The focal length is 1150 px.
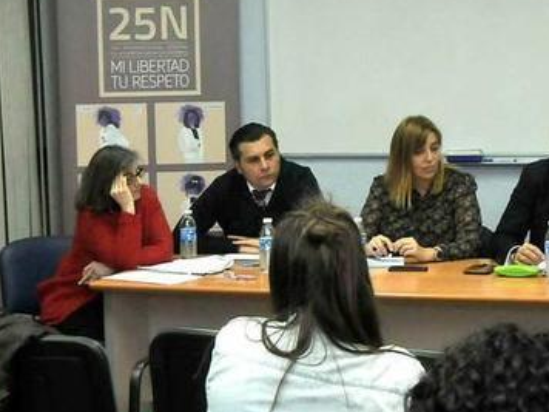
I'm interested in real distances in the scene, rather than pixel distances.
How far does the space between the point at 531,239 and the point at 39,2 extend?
302 centimetres

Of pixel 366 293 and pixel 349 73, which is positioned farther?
pixel 349 73

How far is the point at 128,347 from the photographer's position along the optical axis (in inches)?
173

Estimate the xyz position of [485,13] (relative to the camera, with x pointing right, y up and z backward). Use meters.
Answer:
(1.08, 0.99, -6.04)

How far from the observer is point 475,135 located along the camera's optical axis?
20.1 ft

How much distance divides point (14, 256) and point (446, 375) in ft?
12.1

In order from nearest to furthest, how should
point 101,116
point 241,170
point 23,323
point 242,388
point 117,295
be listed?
point 242,388 → point 23,323 → point 117,295 → point 241,170 → point 101,116

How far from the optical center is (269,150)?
16.6 ft

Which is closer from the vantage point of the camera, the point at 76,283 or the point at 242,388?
the point at 242,388

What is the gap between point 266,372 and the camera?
228 centimetres

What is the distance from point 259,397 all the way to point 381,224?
274cm

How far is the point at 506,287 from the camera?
3.98 meters

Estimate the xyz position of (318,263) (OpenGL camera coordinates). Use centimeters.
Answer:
(9, -12, -233)

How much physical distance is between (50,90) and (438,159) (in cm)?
250

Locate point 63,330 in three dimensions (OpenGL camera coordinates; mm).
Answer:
(-808, -479, -4382)

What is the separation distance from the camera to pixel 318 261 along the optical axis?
7.63 feet

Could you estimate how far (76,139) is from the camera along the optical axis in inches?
243

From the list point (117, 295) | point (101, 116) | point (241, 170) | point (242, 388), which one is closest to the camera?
point (242, 388)

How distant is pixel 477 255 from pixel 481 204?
1.38m

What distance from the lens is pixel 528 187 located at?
493 cm

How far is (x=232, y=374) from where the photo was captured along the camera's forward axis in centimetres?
233

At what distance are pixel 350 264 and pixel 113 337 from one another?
2183mm
